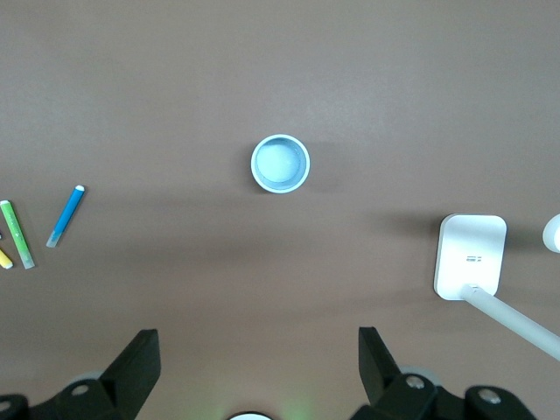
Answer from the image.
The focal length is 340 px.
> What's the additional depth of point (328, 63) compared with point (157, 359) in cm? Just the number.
43.7
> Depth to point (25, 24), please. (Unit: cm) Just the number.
56.9
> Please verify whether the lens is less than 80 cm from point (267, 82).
yes
